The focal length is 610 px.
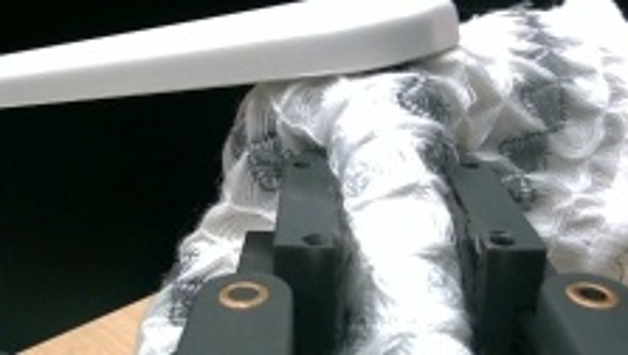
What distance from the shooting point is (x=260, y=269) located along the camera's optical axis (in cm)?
8.1

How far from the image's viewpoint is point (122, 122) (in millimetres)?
1400

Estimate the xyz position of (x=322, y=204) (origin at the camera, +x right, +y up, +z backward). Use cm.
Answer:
(0.1, -0.4, -8.5)

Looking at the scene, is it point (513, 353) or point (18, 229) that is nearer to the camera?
point (513, 353)

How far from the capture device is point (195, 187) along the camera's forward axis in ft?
5.117

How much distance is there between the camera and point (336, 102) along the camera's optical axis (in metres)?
0.095

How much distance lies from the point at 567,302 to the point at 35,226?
4.511 ft

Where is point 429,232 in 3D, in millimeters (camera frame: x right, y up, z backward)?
(16, -7, -83)

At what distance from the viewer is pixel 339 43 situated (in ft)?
0.312

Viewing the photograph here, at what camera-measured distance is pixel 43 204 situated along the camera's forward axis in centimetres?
130.3

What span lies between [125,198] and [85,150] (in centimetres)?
14.7

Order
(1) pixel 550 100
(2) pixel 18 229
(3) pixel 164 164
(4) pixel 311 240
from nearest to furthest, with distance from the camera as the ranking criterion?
(4) pixel 311 240 < (1) pixel 550 100 < (2) pixel 18 229 < (3) pixel 164 164

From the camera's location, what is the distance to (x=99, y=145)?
4.489ft

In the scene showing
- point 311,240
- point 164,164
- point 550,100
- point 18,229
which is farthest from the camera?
point 164,164

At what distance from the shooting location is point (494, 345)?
0.258ft

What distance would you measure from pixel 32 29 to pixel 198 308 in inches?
52.65

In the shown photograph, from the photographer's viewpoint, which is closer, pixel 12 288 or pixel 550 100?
pixel 550 100

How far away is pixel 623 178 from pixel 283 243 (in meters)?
0.072

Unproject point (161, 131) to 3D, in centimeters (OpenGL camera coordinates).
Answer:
(-36.3, 11.2, -147.1)

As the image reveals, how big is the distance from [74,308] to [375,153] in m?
1.431

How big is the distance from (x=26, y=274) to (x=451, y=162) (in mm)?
1372

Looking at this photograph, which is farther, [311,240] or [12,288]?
[12,288]

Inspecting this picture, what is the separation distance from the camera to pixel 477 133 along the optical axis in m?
0.115
